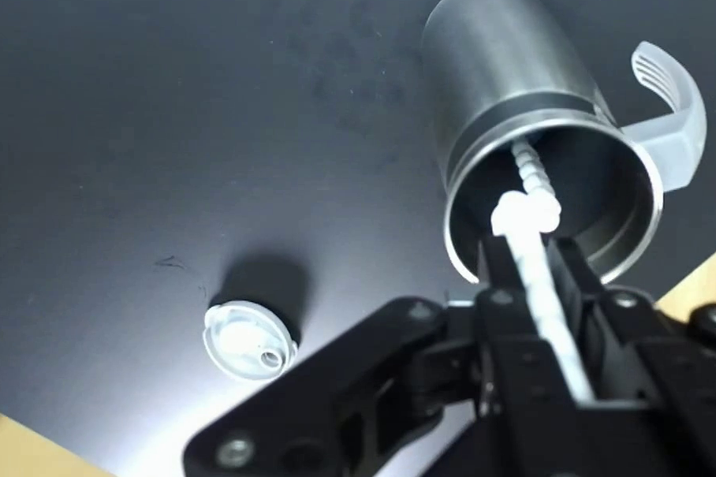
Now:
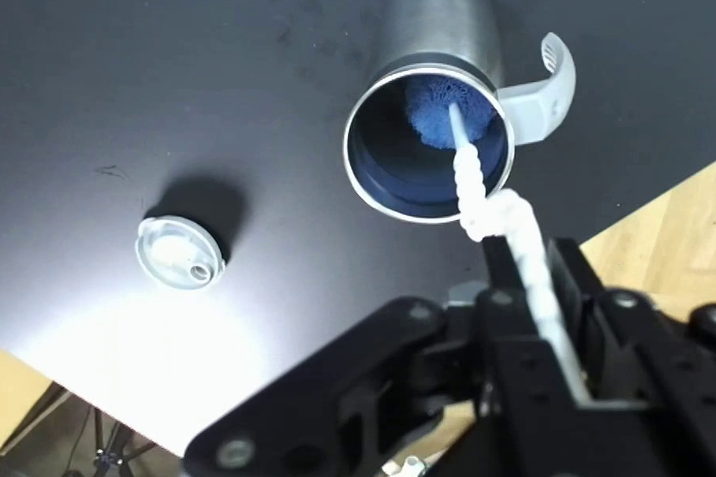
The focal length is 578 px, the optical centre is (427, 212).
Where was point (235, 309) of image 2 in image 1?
hidden
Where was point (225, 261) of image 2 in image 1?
[296, 343]
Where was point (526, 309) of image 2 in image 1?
on the gripper
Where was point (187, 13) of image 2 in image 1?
[219, 83]
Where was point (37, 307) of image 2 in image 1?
[120, 415]
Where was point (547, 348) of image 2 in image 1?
on the gripper
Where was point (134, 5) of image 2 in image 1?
[167, 85]
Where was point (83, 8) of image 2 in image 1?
[121, 98]
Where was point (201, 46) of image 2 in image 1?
[238, 115]
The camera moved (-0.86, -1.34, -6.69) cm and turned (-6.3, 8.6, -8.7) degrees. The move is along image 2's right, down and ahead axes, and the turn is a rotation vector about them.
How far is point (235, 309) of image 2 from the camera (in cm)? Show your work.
In image 1: hidden, so can't triangulate
Depth by eye ≈ 65.2 cm
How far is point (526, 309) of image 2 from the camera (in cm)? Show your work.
In image 1: it moves with the camera, so can't triangulate
Depth by eye ≈ 12.5 cm
